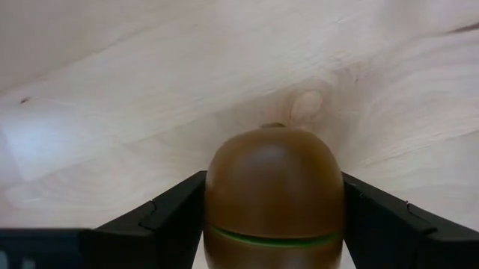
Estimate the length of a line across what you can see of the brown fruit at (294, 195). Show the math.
True size ≈ 4.7 cm
Edges: (205, 195), (343, 195)
Size in pixels = 343 − 205 = 138 px
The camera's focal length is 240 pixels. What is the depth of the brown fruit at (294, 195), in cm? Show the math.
Distance = focal length × true size ÷ size in pixels = 240 × 4.7 ÷ 138 = 8.2 cm
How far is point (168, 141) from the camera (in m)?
0.115
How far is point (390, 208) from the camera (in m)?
0.067
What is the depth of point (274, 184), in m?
0.076
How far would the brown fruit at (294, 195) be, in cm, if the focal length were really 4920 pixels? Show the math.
Distance = focal length × true size ÷ size in pixels = 4920 × 4.7 ÷ 138 = 167.6 cm
